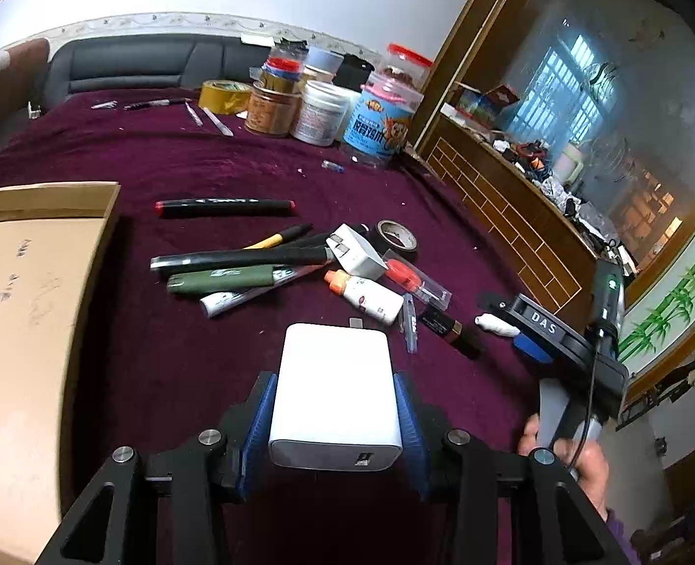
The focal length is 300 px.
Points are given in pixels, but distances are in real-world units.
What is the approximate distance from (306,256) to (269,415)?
0.166 meters

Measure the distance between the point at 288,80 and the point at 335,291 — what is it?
358 mm

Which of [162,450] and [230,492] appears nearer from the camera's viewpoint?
[230,492]

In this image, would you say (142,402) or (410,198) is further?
(410,198)

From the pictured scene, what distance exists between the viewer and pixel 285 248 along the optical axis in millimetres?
240

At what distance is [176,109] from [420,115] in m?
1.429

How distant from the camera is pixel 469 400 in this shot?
0.805 ft

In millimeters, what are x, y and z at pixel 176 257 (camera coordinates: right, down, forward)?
(-127, -21, 198)

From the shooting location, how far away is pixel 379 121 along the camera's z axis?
17.52 inches

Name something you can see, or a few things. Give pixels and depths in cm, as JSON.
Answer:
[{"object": "big white charger", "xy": [336, 394], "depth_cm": 9.7}, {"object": "table", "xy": [173, 364], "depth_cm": 16.6}]

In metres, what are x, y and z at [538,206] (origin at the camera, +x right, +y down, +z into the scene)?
(0.655, -0.269, 0.862)

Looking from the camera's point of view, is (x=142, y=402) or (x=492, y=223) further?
(x=492, y=223)

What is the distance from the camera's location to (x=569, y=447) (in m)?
0.158

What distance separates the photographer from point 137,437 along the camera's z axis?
12.5 centimetres

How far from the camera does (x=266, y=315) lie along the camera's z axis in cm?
22.4

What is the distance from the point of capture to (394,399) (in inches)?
3.95

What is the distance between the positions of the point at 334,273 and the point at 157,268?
0.487 ft

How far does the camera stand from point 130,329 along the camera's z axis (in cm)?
16.6
